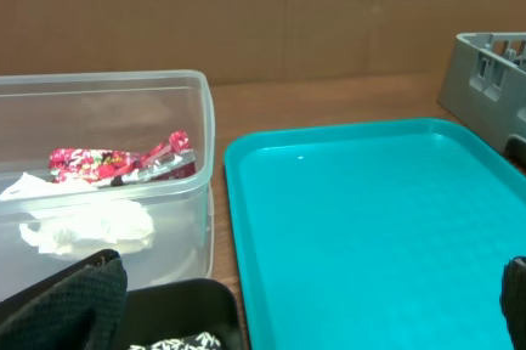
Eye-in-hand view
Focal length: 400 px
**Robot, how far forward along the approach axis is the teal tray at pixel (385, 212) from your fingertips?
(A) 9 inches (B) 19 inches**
(A)

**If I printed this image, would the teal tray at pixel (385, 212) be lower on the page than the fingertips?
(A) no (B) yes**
(A)

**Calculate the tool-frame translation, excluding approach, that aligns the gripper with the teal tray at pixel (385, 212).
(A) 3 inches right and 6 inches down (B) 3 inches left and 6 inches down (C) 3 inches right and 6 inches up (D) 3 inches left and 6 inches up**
(A)

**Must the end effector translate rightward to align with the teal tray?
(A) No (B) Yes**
(B)

